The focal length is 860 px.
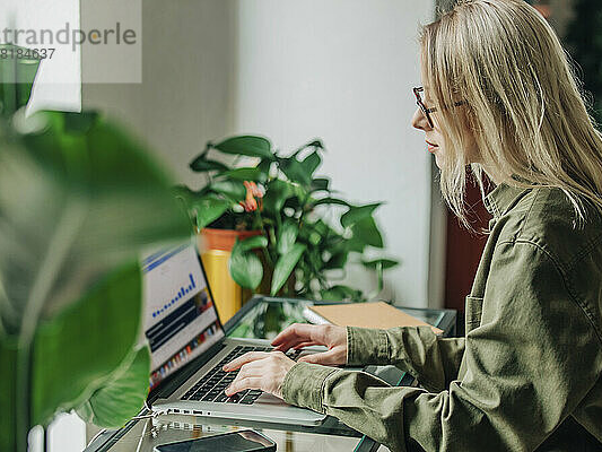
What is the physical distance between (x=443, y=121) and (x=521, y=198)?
17 cm

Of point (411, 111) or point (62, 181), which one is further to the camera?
point (411, 111)

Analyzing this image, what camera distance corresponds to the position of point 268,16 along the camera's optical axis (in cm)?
267

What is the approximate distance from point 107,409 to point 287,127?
6.23 feet

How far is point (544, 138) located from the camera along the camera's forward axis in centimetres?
120

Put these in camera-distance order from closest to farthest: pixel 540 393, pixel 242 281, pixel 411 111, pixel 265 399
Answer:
pixel 540 393 < pixel 265 399 < pixel 242 281 < pixel 411 111

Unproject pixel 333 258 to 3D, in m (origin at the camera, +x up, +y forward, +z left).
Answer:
(-0.09, 2.35, -0.09)

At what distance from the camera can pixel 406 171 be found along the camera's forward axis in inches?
103

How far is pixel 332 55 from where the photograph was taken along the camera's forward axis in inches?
104

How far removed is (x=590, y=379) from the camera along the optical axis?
1.09m

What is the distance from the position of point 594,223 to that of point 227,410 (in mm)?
587

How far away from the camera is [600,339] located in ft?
3.58

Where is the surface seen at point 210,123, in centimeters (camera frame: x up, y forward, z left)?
(32, 268, 28)

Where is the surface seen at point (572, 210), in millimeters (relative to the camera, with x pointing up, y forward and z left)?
(20, 1142, -363)

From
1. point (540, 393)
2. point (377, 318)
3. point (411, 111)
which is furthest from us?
point (411, 111)

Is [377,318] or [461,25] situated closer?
[461,25]

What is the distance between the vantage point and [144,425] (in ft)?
4.06

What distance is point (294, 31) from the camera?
105 inches

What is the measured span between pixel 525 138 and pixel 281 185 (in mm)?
1118

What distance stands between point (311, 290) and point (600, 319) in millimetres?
1319

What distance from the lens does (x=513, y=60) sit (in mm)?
1200

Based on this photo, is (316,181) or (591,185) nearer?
(591,185)

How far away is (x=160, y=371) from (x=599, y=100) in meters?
2.20
